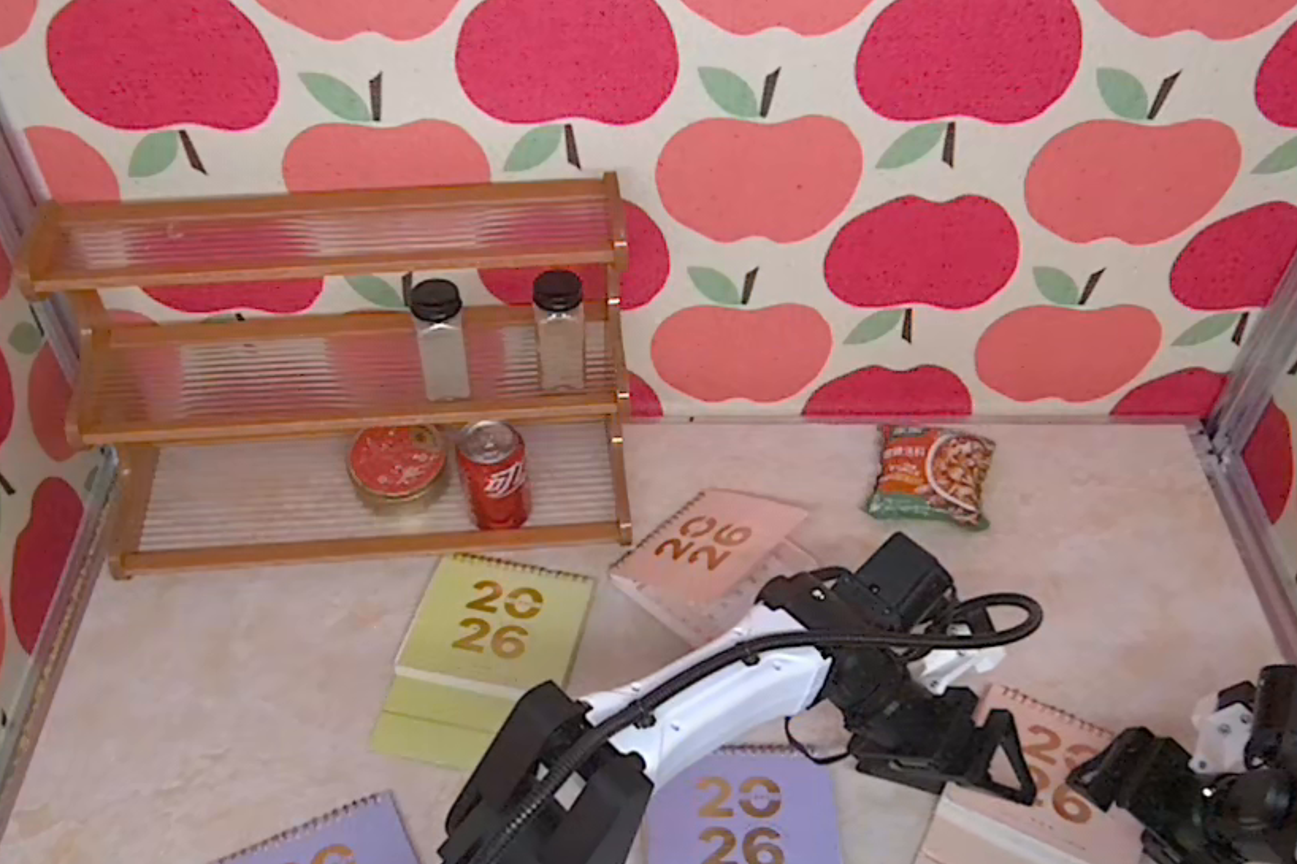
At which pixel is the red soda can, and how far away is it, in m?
(492, 449), 1.047 m
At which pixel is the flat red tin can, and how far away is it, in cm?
(395, 466), 112.8 cm
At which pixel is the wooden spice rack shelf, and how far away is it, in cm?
(406, 371), 100.7 cm
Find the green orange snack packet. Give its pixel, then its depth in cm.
(917, 473), 115.9 cm
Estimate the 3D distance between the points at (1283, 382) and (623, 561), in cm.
69.3
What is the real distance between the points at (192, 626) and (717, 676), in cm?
58.6
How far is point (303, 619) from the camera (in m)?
1.08
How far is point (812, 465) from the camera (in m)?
1.20
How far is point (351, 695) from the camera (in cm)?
102.7
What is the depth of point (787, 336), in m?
1.18
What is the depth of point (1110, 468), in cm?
120.6
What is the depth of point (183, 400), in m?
1.22
